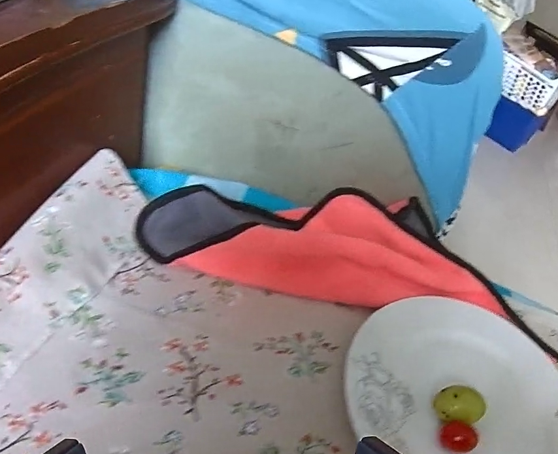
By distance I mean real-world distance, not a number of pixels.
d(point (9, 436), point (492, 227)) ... 1223 millimetres
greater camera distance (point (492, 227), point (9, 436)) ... Point (492, 227)
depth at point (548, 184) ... 1583 millimetres
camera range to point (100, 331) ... 301 millimetres
